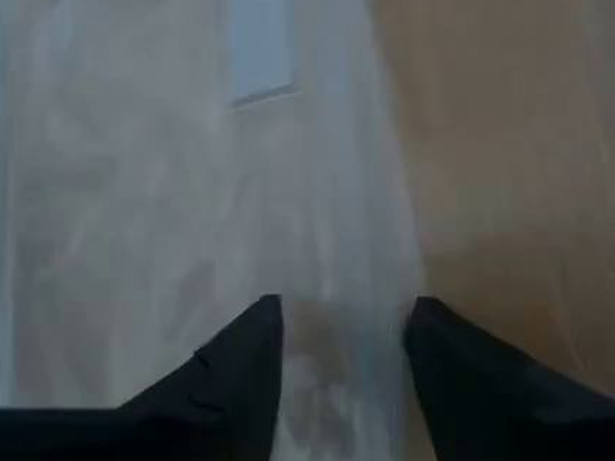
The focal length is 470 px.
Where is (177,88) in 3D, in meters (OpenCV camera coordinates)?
(-0.032, -0.035, 0.114)

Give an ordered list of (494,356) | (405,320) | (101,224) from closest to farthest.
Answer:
1. (494,356)
2. (405,320)
3. (101,224)

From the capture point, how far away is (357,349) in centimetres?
9.7

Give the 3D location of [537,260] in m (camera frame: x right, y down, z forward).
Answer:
(0.044, 0.006, 0.090)

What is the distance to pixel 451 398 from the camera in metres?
0.079

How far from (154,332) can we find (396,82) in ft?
0.260

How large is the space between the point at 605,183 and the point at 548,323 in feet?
0.092

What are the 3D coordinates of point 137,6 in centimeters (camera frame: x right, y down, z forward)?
(-4.4, -5.8, 12.0)

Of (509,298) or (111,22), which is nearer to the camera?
(509,298)

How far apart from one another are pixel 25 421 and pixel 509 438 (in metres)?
0.057

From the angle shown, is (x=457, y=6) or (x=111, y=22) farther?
(x=111, y=22)

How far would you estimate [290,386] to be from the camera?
0.328ft

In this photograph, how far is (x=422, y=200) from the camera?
9.7 cm

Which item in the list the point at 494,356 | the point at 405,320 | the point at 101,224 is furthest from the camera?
the point at 101,224

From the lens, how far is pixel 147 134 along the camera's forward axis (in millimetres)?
116

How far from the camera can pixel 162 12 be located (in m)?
0.117

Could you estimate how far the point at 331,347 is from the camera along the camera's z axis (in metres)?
0.099

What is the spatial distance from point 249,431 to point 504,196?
0.211 feet

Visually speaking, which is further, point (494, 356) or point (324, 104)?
point (324, 104)

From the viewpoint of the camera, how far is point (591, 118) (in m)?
0.088

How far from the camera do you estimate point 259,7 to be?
0.110 metres

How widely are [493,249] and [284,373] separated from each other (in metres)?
0.050

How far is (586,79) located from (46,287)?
0.436 feet
